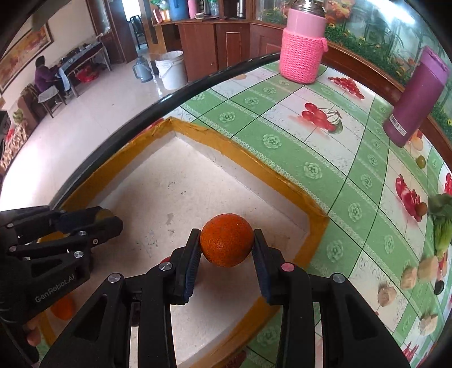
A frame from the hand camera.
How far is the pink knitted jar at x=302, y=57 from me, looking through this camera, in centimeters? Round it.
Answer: 21
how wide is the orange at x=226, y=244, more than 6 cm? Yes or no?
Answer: no
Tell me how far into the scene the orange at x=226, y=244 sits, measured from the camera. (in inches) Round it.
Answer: 4
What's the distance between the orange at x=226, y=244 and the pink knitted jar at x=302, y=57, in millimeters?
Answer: 307
